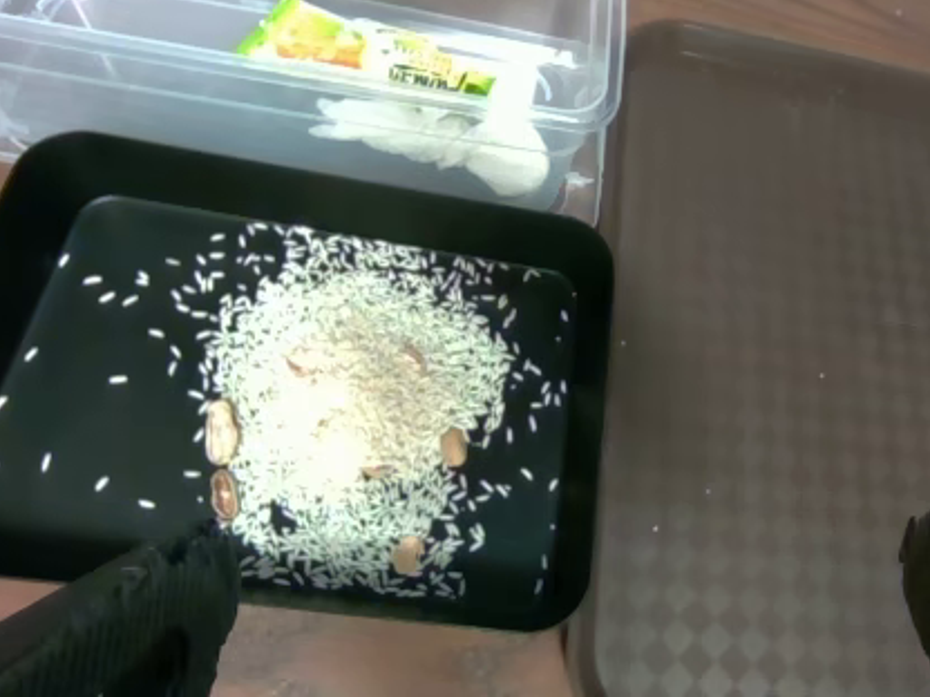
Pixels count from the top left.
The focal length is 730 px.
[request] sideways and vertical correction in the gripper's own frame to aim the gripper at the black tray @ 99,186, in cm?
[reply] left by 22.5, then down by 3.3
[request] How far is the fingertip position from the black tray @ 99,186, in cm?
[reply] 34.9
